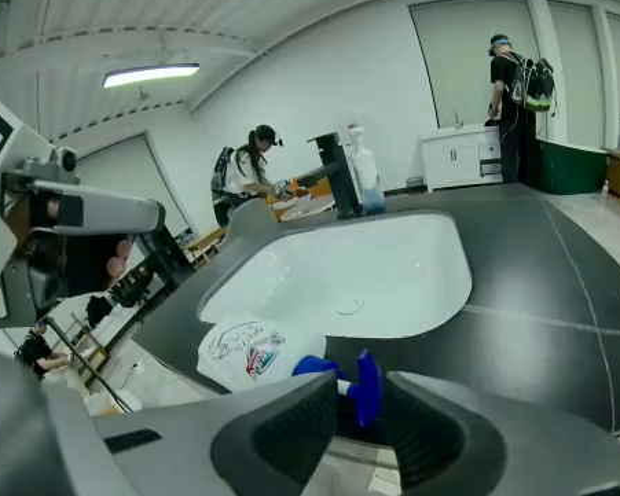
the surface at (436, 103) → the surface at (421, 201) length (m): 2.88
estimated depth of the surface at (436, 103) (m): 2.16
nearer the camera, the surface at (392, 153) or the surface at (421, 201): surface at (421, 201)
the surface at (484, 138) distance from lens (m): 1.70
range to the surface at (289, 304) (m): 0.47
